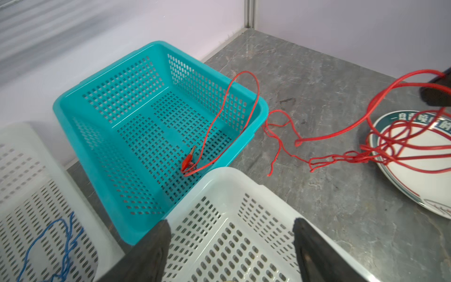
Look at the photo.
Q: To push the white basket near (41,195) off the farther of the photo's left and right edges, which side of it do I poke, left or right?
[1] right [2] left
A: [2] left
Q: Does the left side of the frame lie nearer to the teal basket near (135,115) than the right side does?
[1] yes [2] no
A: [1] yes
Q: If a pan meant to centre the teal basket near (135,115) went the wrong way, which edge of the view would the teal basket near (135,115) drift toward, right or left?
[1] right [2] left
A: [2] left
